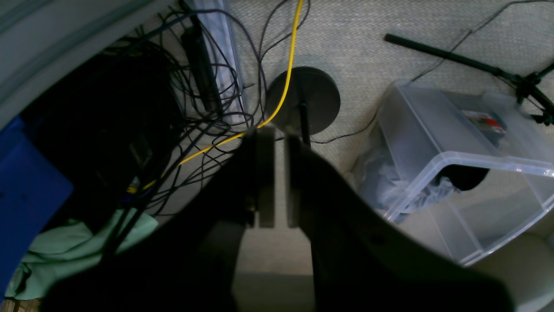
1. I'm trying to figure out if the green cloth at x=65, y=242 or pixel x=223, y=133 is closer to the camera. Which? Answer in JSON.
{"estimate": "green cloth at x=65, y=242"}
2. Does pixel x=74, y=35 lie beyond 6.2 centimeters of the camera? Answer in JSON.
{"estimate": true}
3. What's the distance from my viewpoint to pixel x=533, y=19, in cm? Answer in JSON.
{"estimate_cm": 52.3}
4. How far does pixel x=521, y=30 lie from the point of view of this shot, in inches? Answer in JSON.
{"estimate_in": 21.2}
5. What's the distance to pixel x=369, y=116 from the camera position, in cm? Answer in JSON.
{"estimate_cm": 71.6}
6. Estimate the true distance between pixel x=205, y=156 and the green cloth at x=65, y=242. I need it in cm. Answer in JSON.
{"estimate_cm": 49.3}
